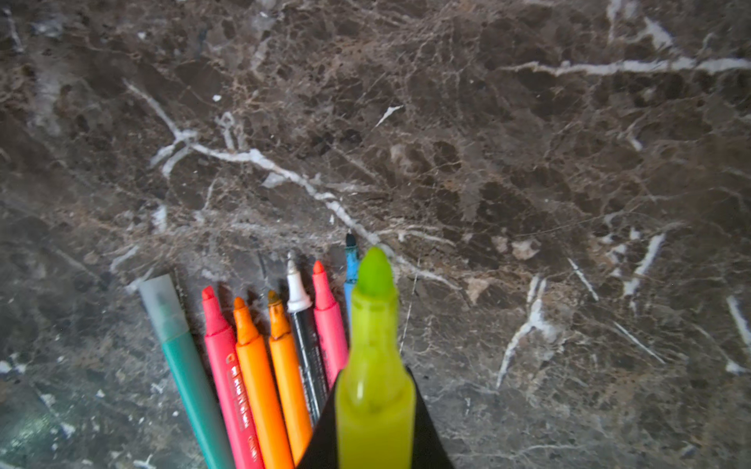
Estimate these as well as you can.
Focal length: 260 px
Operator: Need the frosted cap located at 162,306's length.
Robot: 3.5 cm
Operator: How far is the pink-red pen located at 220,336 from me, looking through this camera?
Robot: 15.6 cm
